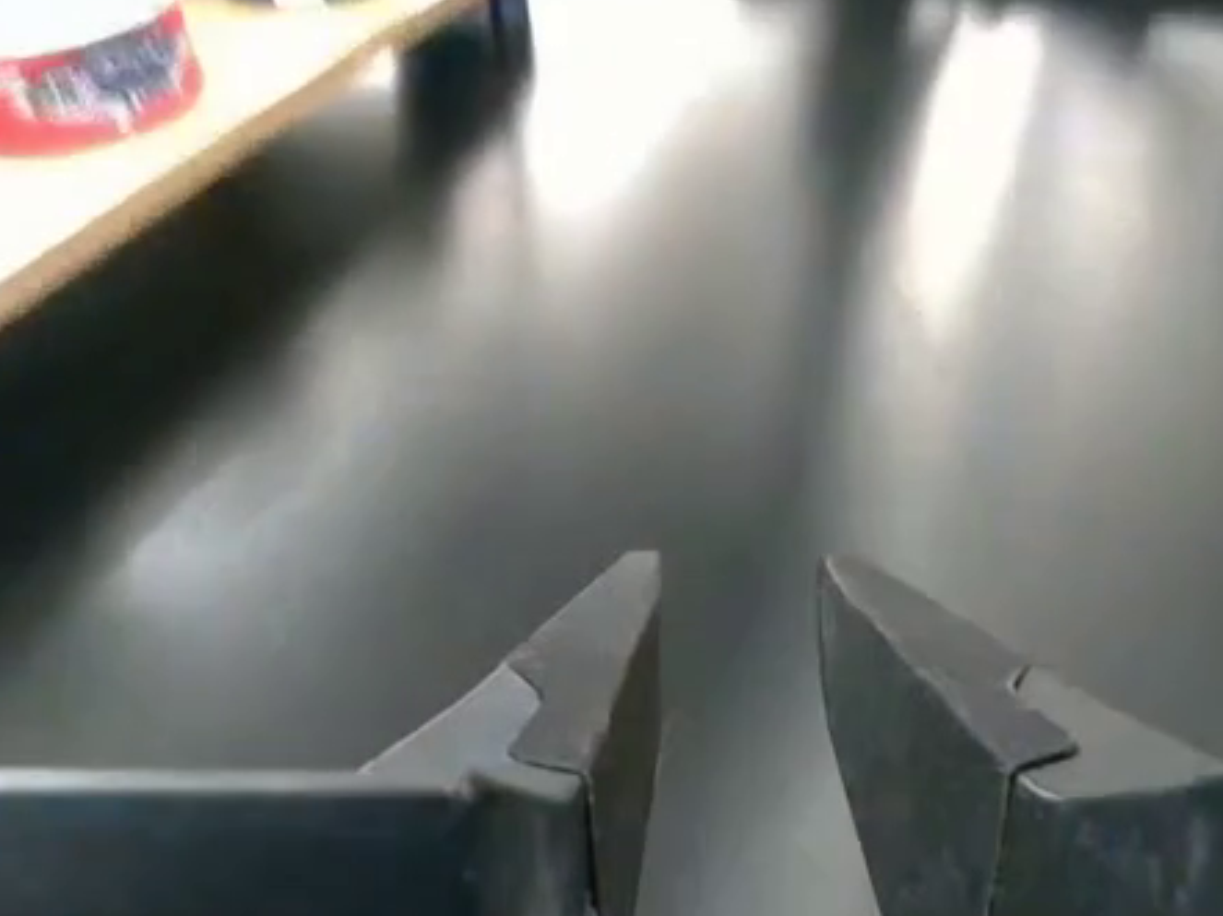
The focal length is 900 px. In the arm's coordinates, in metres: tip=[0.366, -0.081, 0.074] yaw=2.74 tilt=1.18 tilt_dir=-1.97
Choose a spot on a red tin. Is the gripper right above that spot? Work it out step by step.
Red tin: pixel (40, 59)
Going straight down, the gripper lands at: (723, 880)
Error right in the image ~ -0.199 m
Error up in the image ~ 0.205 m
Image right, in the arm's axes = (cos(yaw), sin(yaw)) = (cos(2.74), sin(2.74)) = (-0.920, 0.391)
Image up, in the arm's axes = (-sin(yaw), cos(yaw)) = (-0.391, -0.920)
Move = error right * image right + error up * image up = -0.199 * (-0.920, 0.391) + 0.205 * (-0.391, -0.920) = (0.103, -0.266) m
New position = tip + move = (0.366, -0.081) + (0.103, -0.266) = (0.469, -0.347) m
Length of the move = sqrt(0.103**2 + (-0.266)**2) = 0.285 m
Lined up (within 0.02 m)? 0.285 >= 0.02, so no
